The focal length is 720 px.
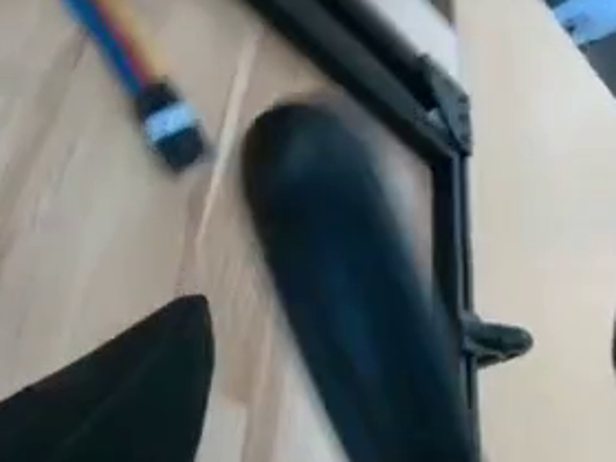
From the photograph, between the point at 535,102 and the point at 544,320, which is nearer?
the point at 544,320

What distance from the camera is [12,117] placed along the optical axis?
0.900 ft

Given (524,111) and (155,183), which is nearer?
(155,183)

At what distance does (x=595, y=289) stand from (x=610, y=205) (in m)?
0.198

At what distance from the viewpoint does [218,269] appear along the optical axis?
12.95 inches

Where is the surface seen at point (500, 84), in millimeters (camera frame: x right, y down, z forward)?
(199, -151, 721)

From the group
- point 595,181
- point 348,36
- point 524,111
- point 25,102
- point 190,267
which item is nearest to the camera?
point 25,102

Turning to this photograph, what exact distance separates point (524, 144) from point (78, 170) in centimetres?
52.6

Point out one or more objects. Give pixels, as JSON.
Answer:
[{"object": "black-handled screwdriver", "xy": [355, 339]}]

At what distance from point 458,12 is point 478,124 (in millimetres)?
146

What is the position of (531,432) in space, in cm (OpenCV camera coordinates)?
(16.0, 14.4, 50.4)

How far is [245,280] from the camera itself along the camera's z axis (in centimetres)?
33.9

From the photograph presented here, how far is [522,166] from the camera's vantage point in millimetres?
679

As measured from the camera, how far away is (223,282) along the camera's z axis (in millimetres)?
328

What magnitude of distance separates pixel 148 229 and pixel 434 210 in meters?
0.251

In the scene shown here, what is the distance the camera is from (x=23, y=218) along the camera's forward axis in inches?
10.43

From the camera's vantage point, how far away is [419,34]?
58.1cm

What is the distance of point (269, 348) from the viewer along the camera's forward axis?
33.7 cm
